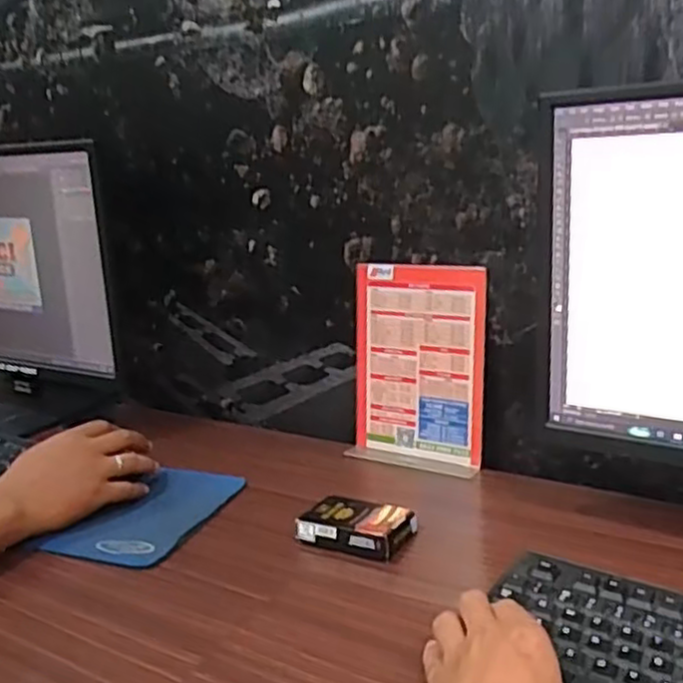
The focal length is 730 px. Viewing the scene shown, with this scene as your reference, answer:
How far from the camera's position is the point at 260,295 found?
0.920 metres

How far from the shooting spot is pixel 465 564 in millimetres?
607

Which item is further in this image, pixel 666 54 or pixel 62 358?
pixel 62 358

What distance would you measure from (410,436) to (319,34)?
1.468 feet

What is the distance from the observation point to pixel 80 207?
0.851 metres

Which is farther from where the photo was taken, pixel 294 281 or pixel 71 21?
pixel 71 21

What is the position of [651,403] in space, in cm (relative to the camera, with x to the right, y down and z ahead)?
(24.9, 5.0, 58.7)

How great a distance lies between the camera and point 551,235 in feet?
1.956

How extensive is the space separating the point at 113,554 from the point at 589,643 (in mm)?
399

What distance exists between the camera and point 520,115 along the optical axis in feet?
2.274

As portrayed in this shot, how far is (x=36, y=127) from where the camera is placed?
1.085 m

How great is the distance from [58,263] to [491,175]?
1.738 ft

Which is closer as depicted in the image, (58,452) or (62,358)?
(58,452)

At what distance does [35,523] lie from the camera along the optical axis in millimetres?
656

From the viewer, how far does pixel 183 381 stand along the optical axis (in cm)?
102.9

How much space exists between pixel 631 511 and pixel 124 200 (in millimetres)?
746

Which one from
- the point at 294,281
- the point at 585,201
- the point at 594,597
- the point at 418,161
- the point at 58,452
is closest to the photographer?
the point at 594,597

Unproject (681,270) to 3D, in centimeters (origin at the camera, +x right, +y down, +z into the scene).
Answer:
(25.7, -5.3, 55.2)

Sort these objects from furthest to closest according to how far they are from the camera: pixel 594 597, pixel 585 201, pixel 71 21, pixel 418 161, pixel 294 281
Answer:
pixel 71 21
pixel 294 281
pixel 418 161
pixel 585 201
pixel 594 597

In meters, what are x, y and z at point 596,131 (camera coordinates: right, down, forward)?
(0.196, -0.162, 0.562)

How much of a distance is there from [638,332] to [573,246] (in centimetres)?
8.5

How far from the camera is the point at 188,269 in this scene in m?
0.973

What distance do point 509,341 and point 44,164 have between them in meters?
0.576
